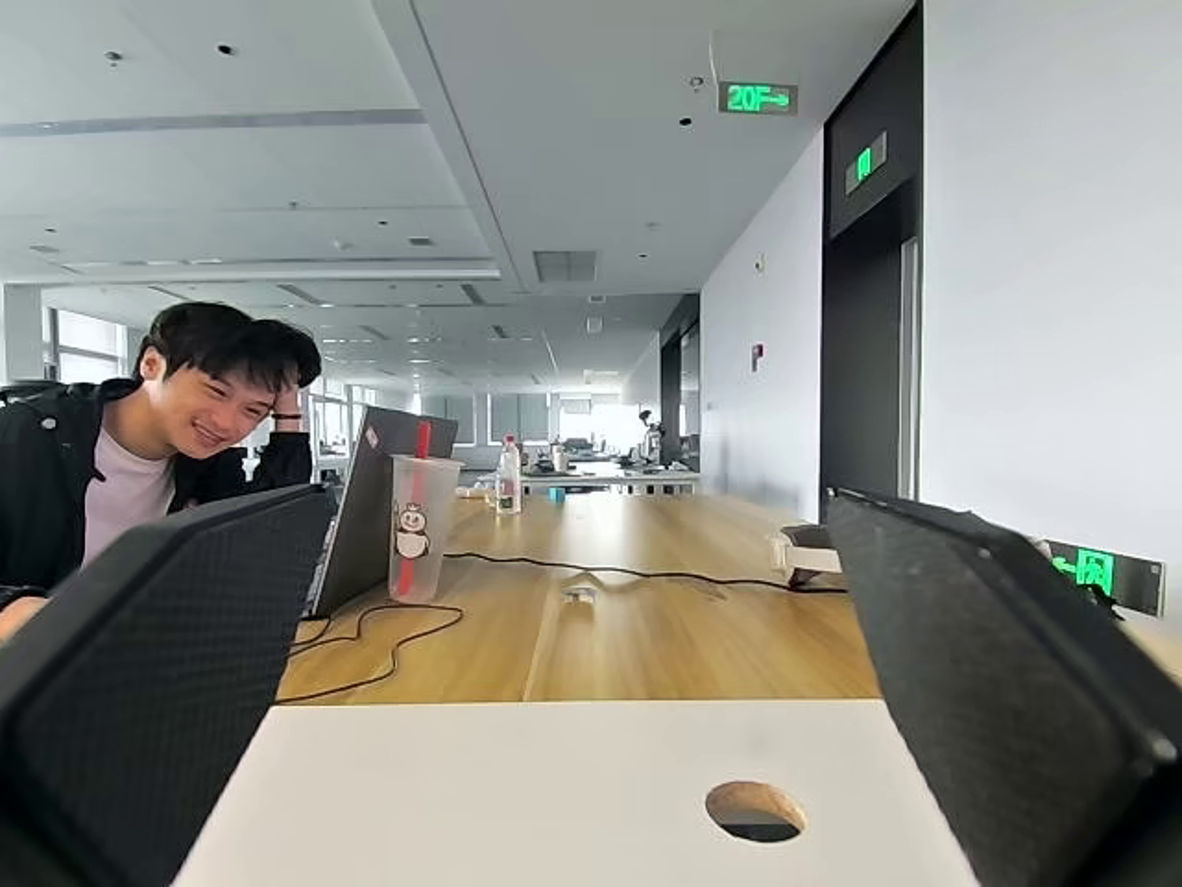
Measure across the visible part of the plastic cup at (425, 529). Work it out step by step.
True size ≈ 6.5 cm
Opposite edges: (390, 529), (449, 530)
Apparent size = √((449 - 390)² + (530 - 529)²) = 59 px
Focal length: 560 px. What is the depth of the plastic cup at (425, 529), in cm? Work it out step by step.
Distance = focal length × true size / apparent size = 560 × 6.5 / 59 = 61.7 cm
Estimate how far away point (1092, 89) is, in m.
1.22
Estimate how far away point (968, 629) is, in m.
0.06
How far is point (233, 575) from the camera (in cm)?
6.8
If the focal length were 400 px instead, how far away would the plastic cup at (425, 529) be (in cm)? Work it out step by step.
Distance = focal length × true size / apparent size = 400 × 6.5 / 59 = 44.1 cm
